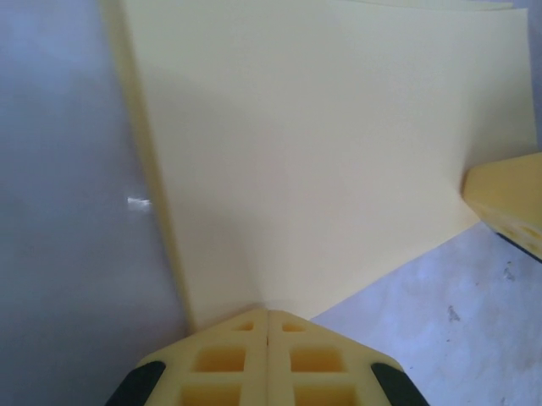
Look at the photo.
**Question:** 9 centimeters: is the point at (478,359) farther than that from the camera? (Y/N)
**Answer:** Y.

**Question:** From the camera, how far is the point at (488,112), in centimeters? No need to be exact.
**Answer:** Somewhere near 16 centimeters.

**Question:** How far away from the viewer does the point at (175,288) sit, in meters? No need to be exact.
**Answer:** About 0.08 meters.

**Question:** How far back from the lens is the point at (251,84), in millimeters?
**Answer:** Maybe 90 millimeters.

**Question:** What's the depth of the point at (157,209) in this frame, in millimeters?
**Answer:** 79 millimeters.

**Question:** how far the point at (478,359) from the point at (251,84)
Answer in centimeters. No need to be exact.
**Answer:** About 17 centimeters, straight-line.

